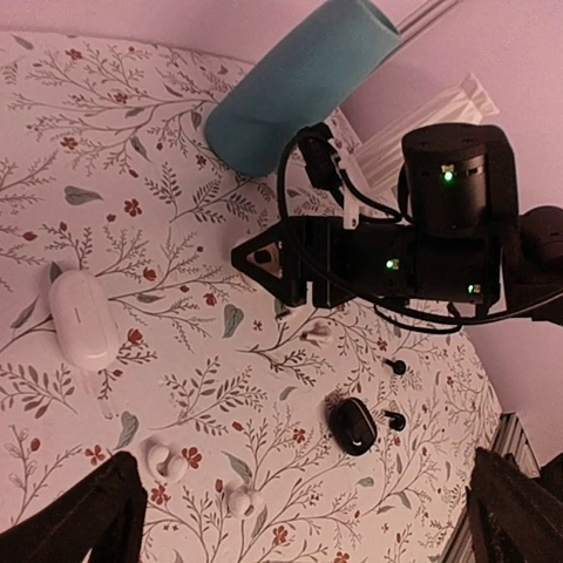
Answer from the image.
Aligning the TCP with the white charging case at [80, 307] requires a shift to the left.
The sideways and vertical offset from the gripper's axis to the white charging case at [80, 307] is 0.138 m left and 0.025 m down.
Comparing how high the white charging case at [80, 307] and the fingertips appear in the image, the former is higher.
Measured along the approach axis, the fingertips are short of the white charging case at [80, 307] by 0.127 m.
